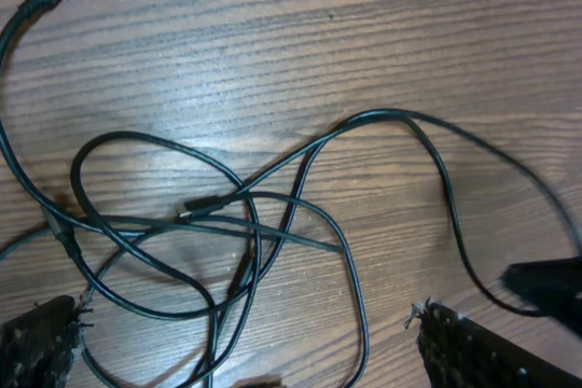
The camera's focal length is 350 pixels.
(1) Follow the gripper's pointing line: does it get within 2.2 cm of the crossing at (245, 194)? True or false? It may not be in the frame, in which case answer "None".
Solution: False.
